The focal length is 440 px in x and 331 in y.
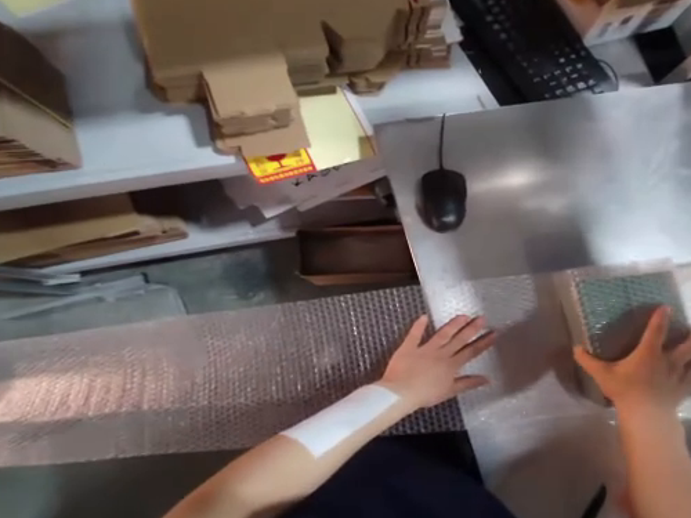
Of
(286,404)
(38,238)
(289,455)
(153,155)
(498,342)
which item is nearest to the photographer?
(289,455)

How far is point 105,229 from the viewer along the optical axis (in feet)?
3.210

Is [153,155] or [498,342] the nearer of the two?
[498,342]

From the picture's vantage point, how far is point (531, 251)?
0.569m

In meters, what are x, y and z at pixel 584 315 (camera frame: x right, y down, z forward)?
(0.291, 0.090, 0.490)

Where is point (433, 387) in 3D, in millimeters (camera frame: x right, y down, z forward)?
(102, 197, 483)

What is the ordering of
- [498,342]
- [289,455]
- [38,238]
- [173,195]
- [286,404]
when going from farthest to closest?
1. [173,195]
2. [38,238]
3. [286,404]
4. [498,342]
5. [289,455]

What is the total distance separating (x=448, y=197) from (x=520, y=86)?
0.974ft

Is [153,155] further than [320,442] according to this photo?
Yes

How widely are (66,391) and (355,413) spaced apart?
53.9 cm

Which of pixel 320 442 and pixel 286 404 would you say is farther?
pixel 286 404

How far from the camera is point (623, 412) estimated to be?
1.365 ft

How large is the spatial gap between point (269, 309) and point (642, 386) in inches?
19.35

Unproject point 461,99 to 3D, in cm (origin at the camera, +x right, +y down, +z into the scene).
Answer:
(18.8, -33.5, 69.7)

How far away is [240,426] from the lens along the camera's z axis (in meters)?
0.609

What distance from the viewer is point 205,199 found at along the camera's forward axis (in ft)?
4.118

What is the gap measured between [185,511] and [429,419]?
0.313 metres

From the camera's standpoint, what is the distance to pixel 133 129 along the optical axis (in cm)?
73.5

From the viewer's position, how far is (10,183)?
0.725 meters

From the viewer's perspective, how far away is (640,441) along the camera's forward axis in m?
0.378

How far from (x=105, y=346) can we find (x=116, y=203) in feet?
1.340

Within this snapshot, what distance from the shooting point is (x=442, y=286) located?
572 millimetres

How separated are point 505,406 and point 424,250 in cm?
29.6
